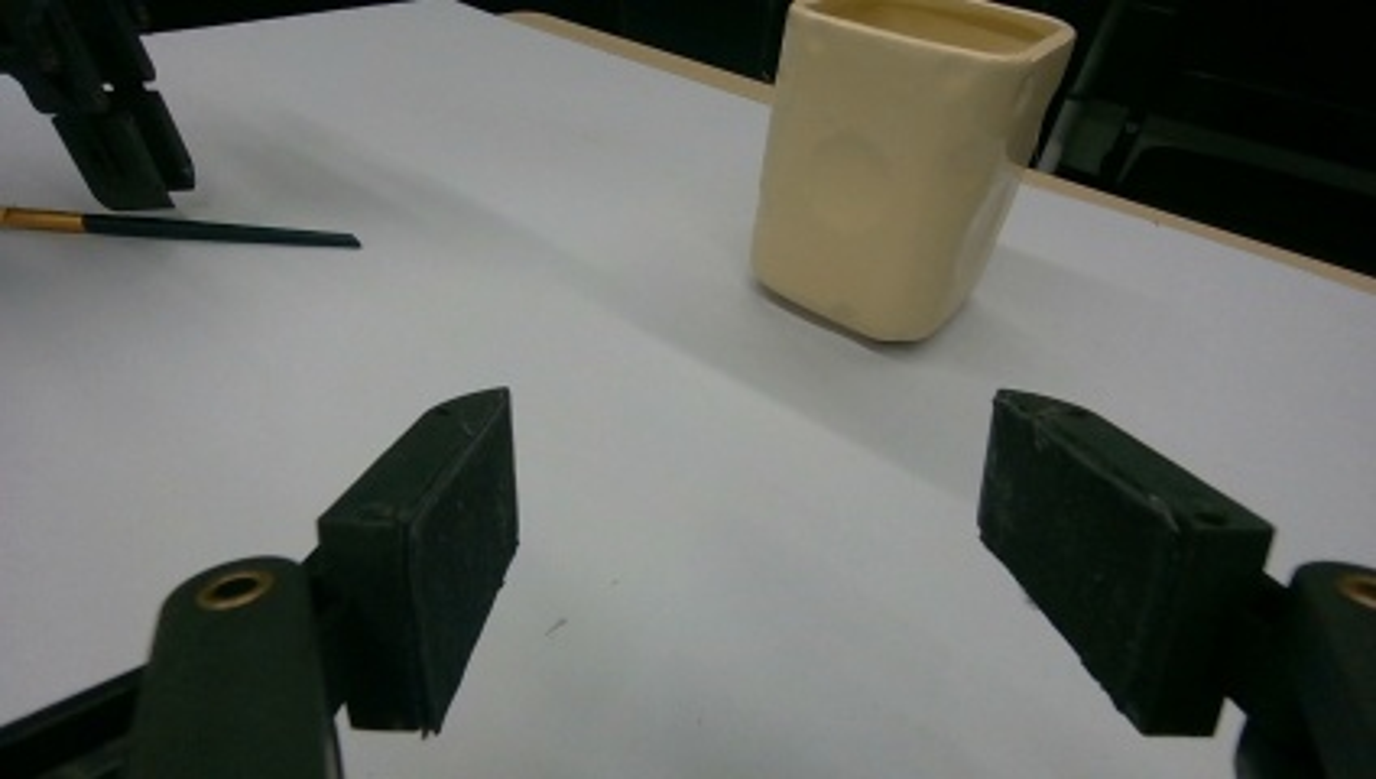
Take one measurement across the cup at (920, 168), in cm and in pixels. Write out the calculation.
True size: about 8.9 cm
Endpoints: (768, 141), (1014, 186)
Size in pixels = sqrt((1014 - 768)^2 + (186 - 141)^2) = 250 px
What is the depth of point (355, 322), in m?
0.261
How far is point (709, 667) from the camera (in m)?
0.171
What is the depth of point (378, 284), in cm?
28.2
